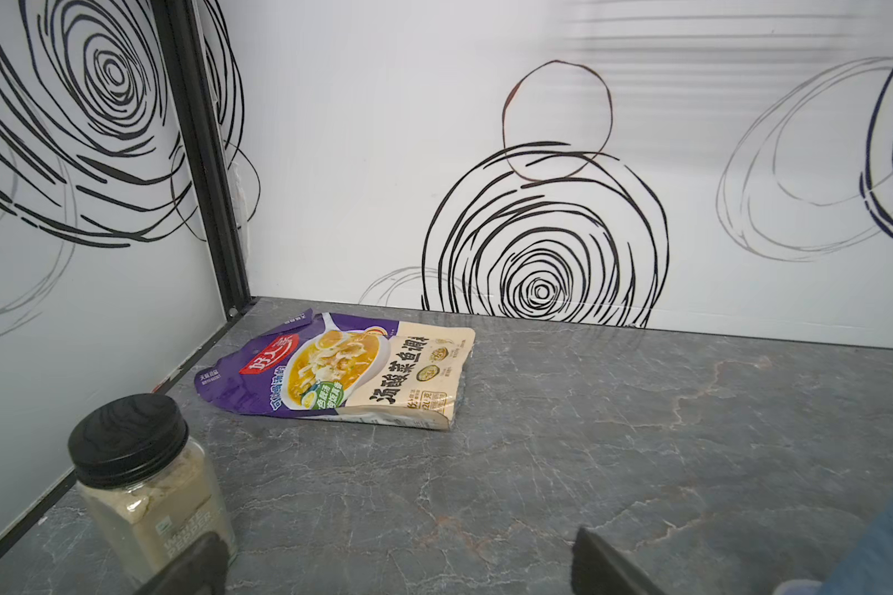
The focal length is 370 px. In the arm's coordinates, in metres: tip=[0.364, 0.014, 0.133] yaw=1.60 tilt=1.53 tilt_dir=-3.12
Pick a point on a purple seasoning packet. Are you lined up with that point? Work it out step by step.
Purple seasoning packet: at (337, 369)
Where the gripper would land, going straight down: below the image
Gap right in the image ≈ -0.056 m
Gap up in the image ≈ 0.227 m
Image right, in the arm's axes = (cos(yaw), sin(yaw)) = (cos(1.60), sin(1.60)) = (-0.029, 1.000)
Image up, in the arm's axes = (-sin(yaw), cos(yaw)) = (-1.000, -0.029)
Move = gap right · image right + gap up · image up = -0.056 · (-0.029, 1.000) + 0.227 · (-1.000, -0.029) = (-0.225, -0.063) m
New position = tip + move = (0.364, 0.014) + (-0.225, -0.063) = (0.139, -0.049) m
Distance to move = √((-0.225)² + (-0.063)²) = 0.234 m
Lined up (within 0.02 m)? 0.234 ≥ 0.02, so no
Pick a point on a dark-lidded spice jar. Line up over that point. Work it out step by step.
Dark-lidded spice jar: at (148, 474)
Where the gripper would land, going straight down: below the image
Gap right in the image ≈ -0.107 m
Gap up in the image ≈ 0.052 m
Image right, in the arm's axes = (cos(yaw), sin(yaw)) = (cos(1.60), sin(1.60)) = (-0.029, 1.000)
Image up, in the arm's axes = (-sin(yaw), cos(yaw)) = (-1.000, -0.029)
Move = gap right · image right + gap up · image up = -0.107 · (-0.029, 1.000) + 0.052 · (-1.000, -0.029) = (-0.049, -0.109) m
New position = tip + move = (0.364, 0.014) + (-0.049, -0.109) = (0.315, -0.095) m
Distance to move = √((-0.049)² + (-0.109)²) = 0.120 m
Lined up before the move (within 0.02 m)? 0.120 ≥ 0.02, so no
